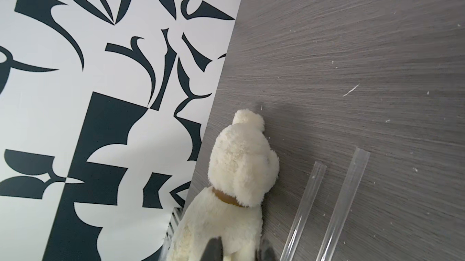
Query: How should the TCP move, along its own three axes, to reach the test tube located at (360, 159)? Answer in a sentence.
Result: Move 5.1 inches to the right, 2.8 inches down and 6.1 inches forward.
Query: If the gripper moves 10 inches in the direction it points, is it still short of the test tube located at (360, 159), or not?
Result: No
